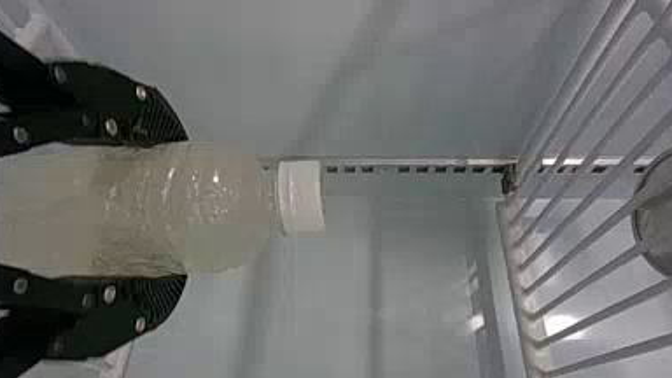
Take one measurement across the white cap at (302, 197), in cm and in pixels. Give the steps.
True size ~ 1.5 cm
Opposite edges: (279, 199), (321, 196)
Apparent size = sqrt((321 - 279)**2 + (199 - 196)**2) = 42 px
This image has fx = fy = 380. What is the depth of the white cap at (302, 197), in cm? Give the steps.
Distance = focal length * true size / apparent size = 380 * 1.5 / 42 = 13.6 cm
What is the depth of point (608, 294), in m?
0.270
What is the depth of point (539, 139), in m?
0.244
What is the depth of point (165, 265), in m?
0.141
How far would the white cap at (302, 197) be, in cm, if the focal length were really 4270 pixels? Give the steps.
Distance = focal length * true size / apparent size = 4270 * 1.5 / 42 = 152.5 cm
